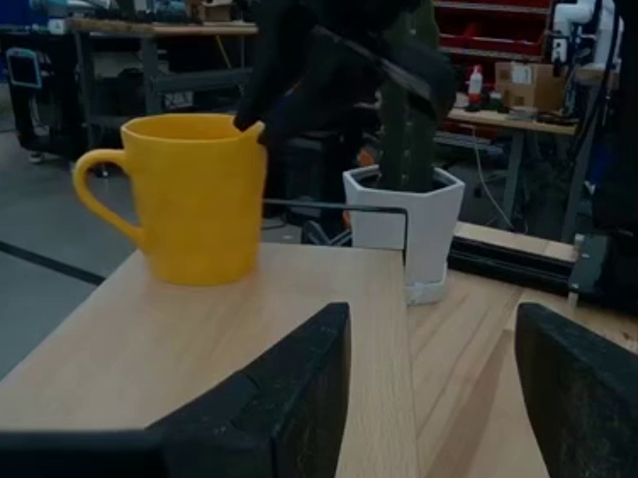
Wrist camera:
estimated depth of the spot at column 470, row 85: 123.1 inches
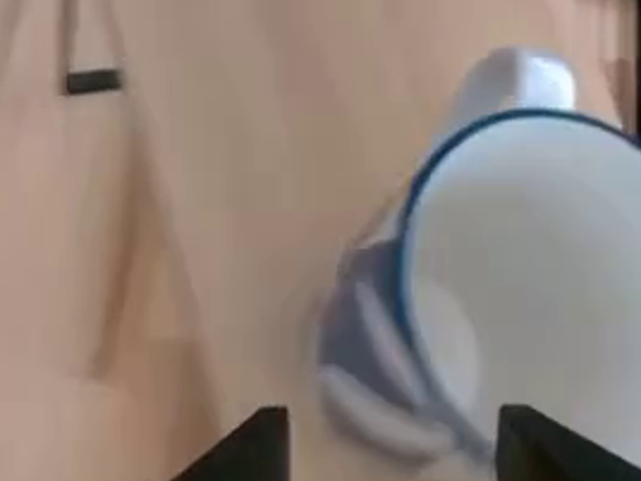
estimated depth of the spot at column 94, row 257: 15.4 inches
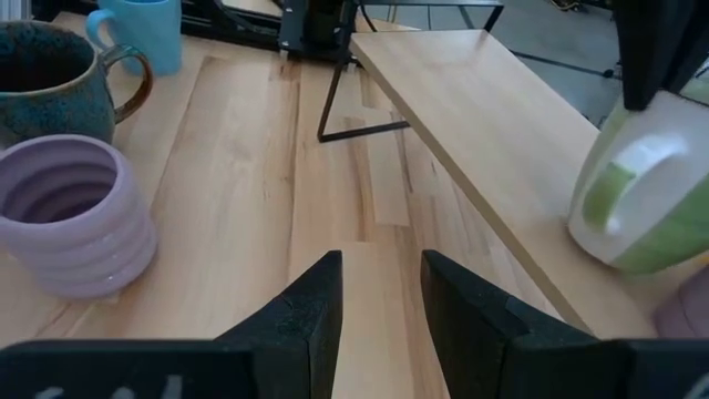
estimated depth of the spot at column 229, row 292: 12.5 inches
